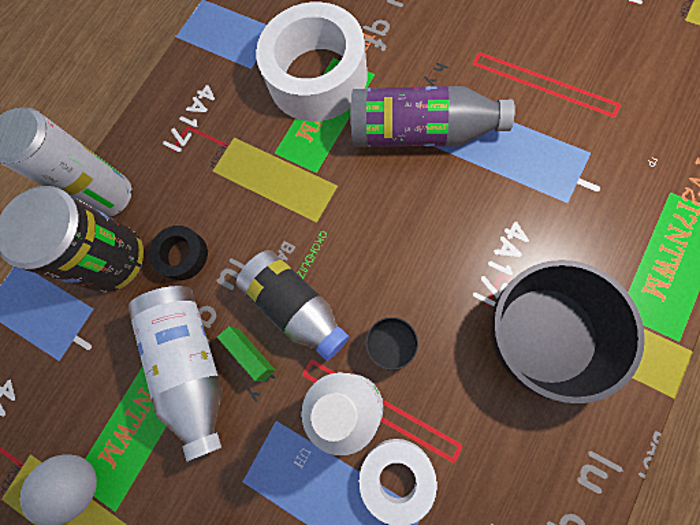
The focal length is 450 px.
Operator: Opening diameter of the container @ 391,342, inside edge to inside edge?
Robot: 1.7 in.
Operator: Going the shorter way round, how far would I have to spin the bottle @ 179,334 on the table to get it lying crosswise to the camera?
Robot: 68 degrees.
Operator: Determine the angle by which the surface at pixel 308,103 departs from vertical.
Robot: 0 degrees.
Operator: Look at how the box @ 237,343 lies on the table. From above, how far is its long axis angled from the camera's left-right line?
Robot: 46 degrees.
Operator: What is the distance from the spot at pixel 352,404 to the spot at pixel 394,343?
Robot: 5.1 in.
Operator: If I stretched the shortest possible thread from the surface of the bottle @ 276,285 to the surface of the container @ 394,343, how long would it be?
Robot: 0.6 in.
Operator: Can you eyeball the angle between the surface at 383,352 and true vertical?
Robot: 90 degrees.
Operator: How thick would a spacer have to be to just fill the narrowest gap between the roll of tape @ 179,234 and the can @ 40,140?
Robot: 2.4 in.
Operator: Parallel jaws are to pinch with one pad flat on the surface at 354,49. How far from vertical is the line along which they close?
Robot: 1 degree.
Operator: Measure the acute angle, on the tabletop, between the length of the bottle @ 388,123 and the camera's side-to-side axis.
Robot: 2 degrees.
